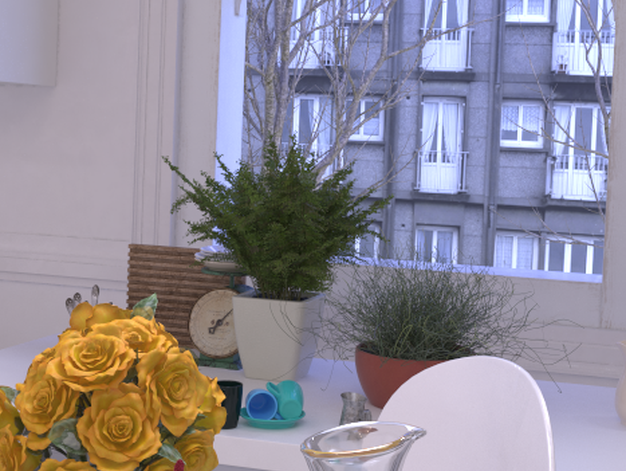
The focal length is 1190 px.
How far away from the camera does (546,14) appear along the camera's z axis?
20.0ft

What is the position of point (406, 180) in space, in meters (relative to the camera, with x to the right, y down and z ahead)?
(0.51, -0.30, 6.39)

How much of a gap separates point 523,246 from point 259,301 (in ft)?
12.9

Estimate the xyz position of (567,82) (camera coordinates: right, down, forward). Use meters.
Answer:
(1.32, -0.79, 6.09)

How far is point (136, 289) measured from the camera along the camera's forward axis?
9.44 feet

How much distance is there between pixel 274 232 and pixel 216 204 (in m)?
0.13

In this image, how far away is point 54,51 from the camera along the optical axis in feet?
10.6

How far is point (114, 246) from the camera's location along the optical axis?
323cm

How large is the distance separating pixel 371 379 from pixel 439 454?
1.78 ft

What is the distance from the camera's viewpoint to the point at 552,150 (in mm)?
6136

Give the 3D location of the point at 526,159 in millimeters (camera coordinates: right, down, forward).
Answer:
(1116, -400, 6180)

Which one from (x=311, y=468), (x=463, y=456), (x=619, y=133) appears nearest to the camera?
(x=311, y=468)

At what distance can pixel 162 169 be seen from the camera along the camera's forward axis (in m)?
3.17

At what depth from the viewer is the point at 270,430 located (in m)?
2.11

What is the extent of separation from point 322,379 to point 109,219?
957mm

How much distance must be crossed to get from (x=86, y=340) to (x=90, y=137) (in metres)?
2.23

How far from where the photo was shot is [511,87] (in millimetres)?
6177

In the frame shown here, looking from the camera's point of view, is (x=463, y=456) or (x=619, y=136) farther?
(x=619, y=136)

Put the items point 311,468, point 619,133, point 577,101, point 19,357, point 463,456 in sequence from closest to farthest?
point 311,468, point 463,456, point 19,357, point 619,133, point 577,101

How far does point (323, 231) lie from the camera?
252 centimetres

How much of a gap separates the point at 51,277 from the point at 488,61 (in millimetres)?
3505

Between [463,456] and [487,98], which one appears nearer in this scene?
[463,456]
